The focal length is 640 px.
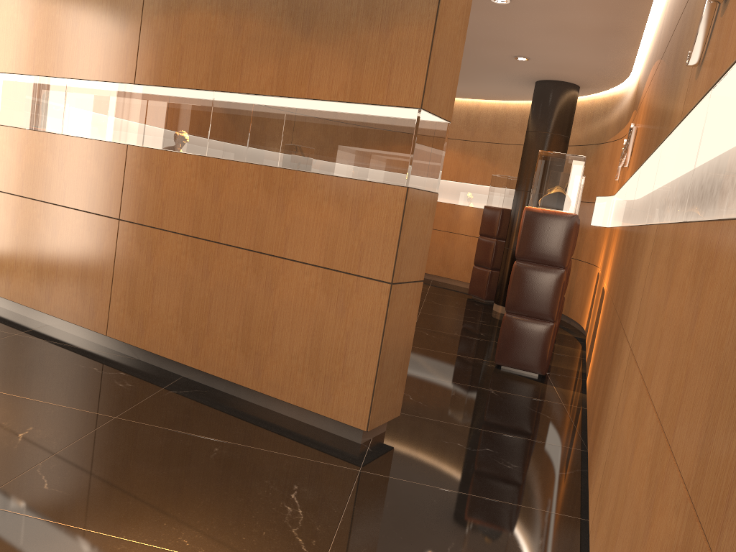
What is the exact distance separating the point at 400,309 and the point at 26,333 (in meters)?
2.85

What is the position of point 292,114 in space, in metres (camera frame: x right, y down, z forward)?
(-0.44, -0.93, 3.67)

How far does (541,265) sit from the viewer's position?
18.6 feet

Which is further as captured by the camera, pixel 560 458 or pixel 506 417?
pixel 506 417

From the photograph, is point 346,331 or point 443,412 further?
point 443,412

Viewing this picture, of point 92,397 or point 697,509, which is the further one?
point 92,397

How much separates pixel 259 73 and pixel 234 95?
0.22m

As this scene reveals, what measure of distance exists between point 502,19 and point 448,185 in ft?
17.4

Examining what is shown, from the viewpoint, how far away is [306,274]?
365 centimetres

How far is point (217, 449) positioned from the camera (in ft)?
10.5

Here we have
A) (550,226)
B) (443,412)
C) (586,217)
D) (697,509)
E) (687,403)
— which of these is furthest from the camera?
(586,217)

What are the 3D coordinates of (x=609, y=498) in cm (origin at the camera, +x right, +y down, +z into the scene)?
(87, 81, 231)

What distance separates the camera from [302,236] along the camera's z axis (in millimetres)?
3654

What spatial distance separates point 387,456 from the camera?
3.46 m

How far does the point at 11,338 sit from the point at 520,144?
8.51 m

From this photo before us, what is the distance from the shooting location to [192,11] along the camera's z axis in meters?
4.01

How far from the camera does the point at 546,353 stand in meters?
5.69

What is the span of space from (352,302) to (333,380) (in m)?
0.46

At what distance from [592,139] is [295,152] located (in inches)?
268

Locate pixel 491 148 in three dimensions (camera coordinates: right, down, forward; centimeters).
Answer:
(216, -223, 1115)

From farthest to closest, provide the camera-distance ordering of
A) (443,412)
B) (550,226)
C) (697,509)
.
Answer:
(550,226) → (443,412) → (697,509)

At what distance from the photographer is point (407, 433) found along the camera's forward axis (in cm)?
386

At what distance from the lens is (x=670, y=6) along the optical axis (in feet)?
14.7
